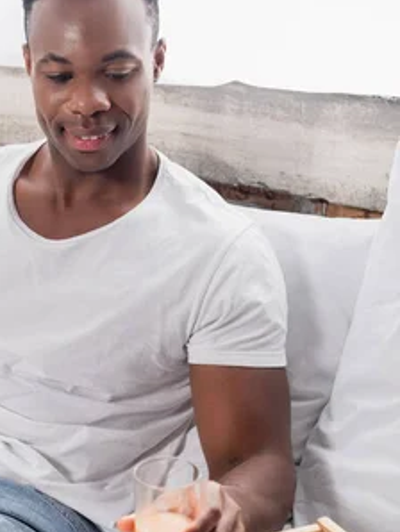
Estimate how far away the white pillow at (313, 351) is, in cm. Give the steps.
Endpoints: (248, 208), (297, 462)
Actual size ≈ 32.9 cm
Size in pixels = √((297 − 248)² + (462 − 208)²) = 259 px
Focal length ≈ 1290 px
Distance = focal length × actual size / size in pixels = 1290 × 32.9 / 259 = 163.9 cm
